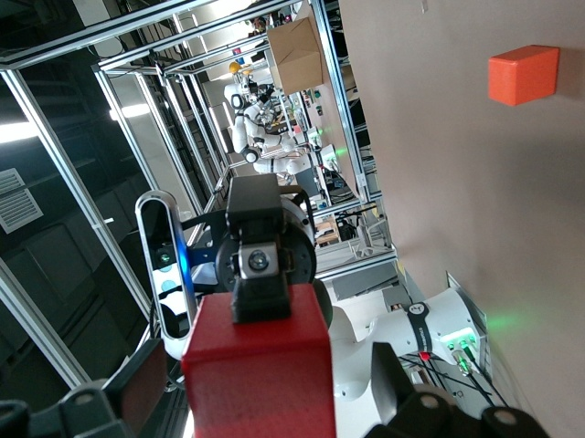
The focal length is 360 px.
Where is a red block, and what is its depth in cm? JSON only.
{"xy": [259, 378], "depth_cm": 12.6}
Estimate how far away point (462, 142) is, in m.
0.659
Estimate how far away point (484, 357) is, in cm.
86.0
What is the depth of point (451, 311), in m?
0.867
